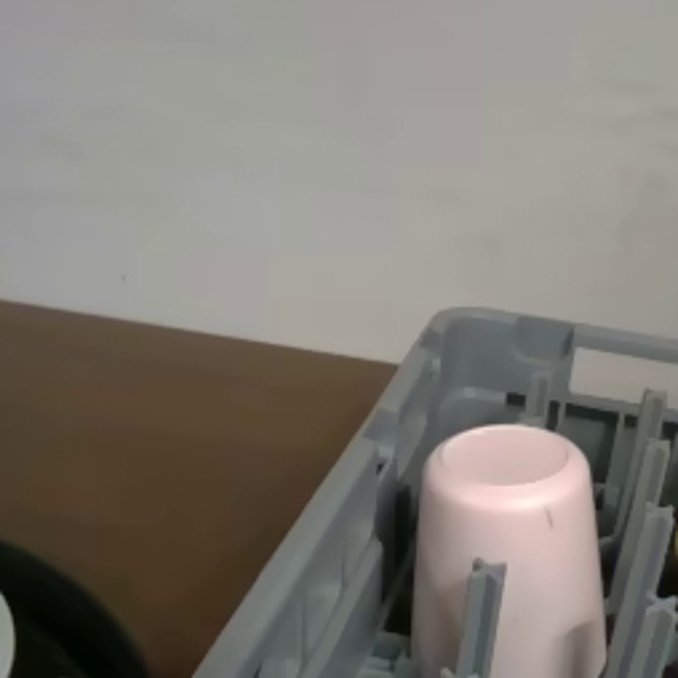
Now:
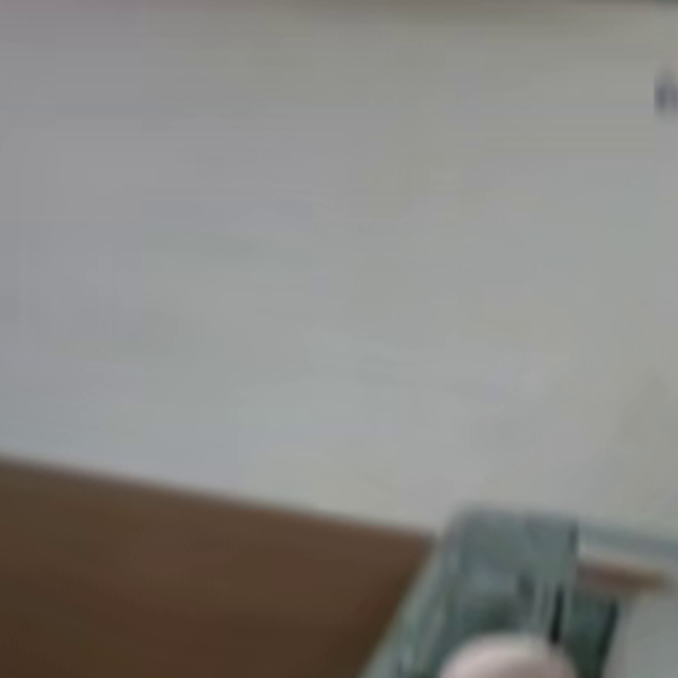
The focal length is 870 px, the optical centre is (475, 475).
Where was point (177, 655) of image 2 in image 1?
[127, 477]
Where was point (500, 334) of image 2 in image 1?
[482, 130]
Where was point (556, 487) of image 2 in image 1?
[543, 308]
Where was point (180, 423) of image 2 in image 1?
[123, 241]
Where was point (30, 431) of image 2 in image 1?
out of view
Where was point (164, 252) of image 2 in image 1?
[94, 33]
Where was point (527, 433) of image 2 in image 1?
[511, 247]
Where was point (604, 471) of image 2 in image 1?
[596, 289]
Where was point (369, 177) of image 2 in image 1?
out of view
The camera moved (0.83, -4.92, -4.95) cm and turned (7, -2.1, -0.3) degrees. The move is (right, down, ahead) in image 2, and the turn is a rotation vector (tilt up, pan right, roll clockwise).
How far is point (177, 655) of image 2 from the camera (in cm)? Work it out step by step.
In image 1: (127, 477)
Lens distortion: small
Corrected for the turn = (127, 477) rotated by (-7, 2.1, 0.3) degrees = (161, 581)
Parallax in y = 581 - 655 = -74 px
Pixels from centre = 581 - 475 = 106 px
Depth = (focal length * move down - pixels from centre * move ahead) / parallax = (870 * (-4.92) - 106 * (-4.95)) / (-74) = (-4280.4 - (-524.7)) / (-74) = -3755.7 / (-74) = 50.8 cm
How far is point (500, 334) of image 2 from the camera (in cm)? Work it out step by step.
In image 1: (482, 130)
Lens distortion: small
Corrected for the turn = (482, 130) rotated by (-7, 2.1, 0.3) degrees = (515, 248)
Parallax in y = 248 - 334 = -86 px
Pixels from centre = 248 - 475 = -227 px
Depth = (focal length * move down - pixels from centre * move ahead) / parallax = (870 * (-4.92) - (-227) * (-4.95)) / (-86) = (-4280.4 - 1123.65) / (-86) = -5404.05 / (-86) = 62.8 cm
